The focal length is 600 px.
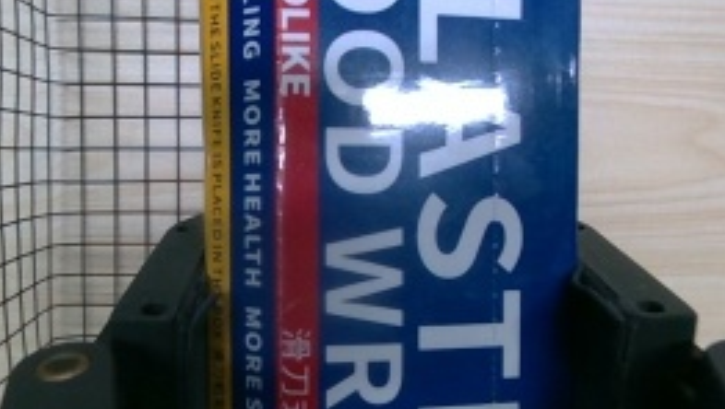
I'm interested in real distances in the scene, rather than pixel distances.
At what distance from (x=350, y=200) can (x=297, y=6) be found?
0.025 meters

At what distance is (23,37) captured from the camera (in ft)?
0.683

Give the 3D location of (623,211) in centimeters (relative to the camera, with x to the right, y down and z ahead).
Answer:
(11.1, 0.3, 26.5)

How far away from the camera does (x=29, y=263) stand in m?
0.232

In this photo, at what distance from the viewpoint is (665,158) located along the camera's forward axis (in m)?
0.266

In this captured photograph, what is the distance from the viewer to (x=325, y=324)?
7.7 cm

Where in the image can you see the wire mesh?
[76,136]

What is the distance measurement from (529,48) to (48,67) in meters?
0.208

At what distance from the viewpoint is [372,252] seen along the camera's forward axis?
78 mm

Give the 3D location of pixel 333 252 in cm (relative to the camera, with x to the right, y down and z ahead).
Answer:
(-0.4, 0.6, 7.7)

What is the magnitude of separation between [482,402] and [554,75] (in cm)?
4.5

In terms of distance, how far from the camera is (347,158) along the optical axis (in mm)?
77

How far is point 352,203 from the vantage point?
0.077 meters

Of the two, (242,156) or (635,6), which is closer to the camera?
(242,156)

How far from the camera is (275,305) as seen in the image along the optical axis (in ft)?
0.249

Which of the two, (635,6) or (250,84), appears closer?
(250,84)
